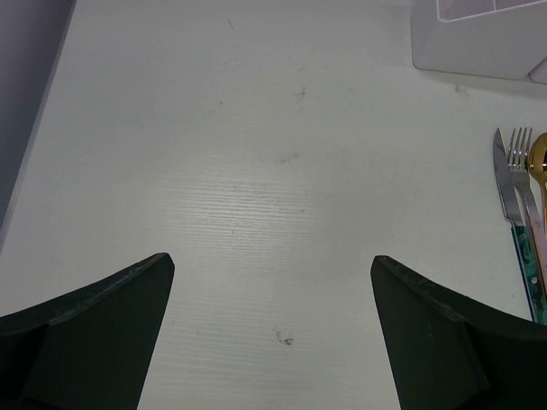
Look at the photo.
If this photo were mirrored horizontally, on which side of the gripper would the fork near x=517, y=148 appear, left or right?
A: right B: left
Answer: B
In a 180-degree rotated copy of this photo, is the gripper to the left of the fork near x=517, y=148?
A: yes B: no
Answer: B
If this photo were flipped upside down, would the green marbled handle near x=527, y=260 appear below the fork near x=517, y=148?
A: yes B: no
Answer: B
